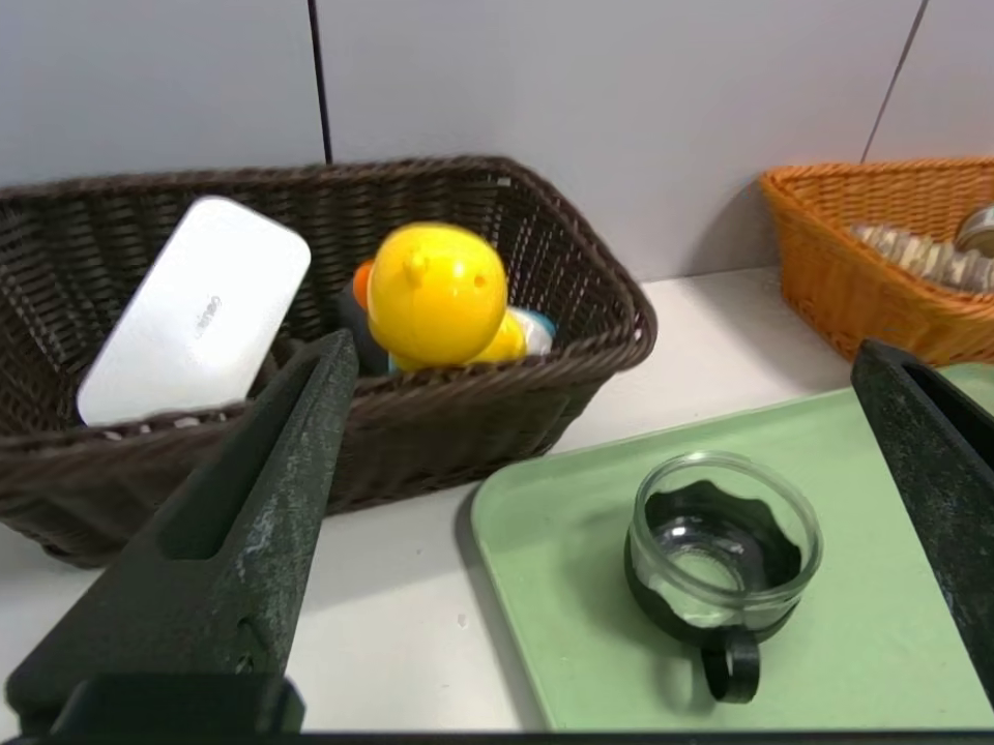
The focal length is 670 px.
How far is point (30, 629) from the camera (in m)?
0.265
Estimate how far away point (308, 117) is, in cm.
36.2
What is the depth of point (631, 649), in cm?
28.0
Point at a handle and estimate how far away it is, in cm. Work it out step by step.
Position in the image: (729, 658)
Edge pixels: (730, 628), (730, 702)
Span in the image = 702 - 628 = 74 px
Physical span: about 2.7 cm
Distance = focal length * physical span / span in the image = 670 * 2.7 / 74 = 24.4 cm
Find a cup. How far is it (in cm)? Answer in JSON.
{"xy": [724, 539], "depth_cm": 31.3}
